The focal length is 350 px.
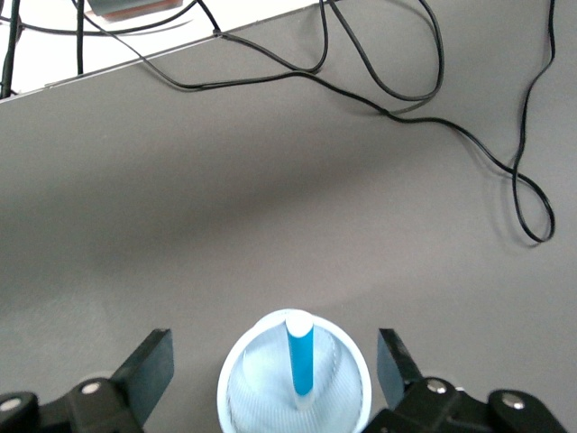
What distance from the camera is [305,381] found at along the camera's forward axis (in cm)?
23.4

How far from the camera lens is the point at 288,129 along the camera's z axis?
13.39 inches

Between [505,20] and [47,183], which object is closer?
[47,183]

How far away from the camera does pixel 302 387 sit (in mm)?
241

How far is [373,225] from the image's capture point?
326 mm

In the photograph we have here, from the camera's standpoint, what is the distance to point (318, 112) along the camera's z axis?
34.6 cm

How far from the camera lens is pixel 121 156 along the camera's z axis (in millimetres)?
322

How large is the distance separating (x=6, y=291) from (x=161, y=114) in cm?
20.3

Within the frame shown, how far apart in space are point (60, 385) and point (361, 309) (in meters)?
0.256

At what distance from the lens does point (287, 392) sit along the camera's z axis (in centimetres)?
28.0

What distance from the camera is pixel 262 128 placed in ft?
1.110

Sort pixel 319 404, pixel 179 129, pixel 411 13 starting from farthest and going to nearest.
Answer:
1. pixel 411 13
2. pixel 179 129
3. pixel 319 404

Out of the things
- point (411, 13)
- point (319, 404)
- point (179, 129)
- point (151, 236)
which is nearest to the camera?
point (319, 404)

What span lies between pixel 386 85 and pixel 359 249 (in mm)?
174

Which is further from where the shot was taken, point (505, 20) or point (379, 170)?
point (505, 20)

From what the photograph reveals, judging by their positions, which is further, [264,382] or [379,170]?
[379,170]

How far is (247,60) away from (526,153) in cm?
30.0

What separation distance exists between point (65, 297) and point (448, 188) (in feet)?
1.183

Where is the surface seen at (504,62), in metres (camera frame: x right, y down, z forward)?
(0.232, -0.168, 0.375)

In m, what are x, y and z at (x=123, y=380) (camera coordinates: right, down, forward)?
(-0.056, 0.054, 0.115)

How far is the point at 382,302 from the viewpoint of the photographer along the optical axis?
311 mm

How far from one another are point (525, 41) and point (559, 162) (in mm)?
142

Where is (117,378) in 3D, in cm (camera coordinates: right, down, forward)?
(-5.8, 5.4, 11.6)
